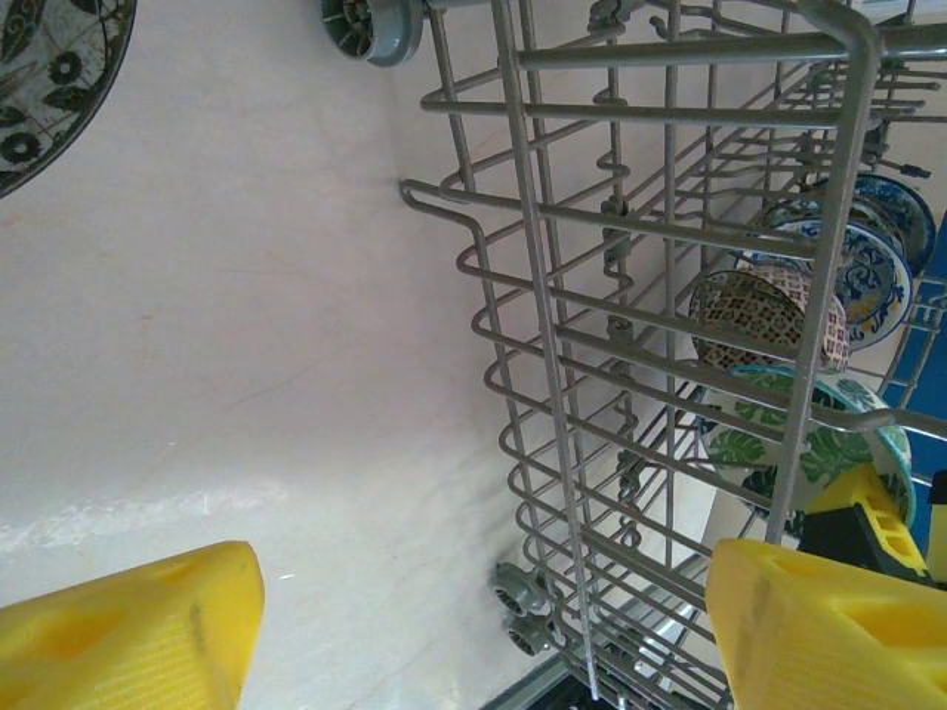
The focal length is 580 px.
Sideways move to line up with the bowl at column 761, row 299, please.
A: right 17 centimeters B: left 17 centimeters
A
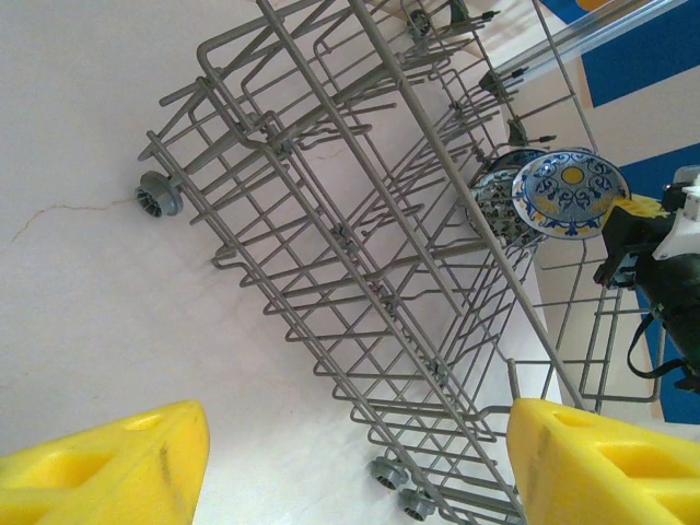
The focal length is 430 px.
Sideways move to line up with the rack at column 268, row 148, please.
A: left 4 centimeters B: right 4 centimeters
A
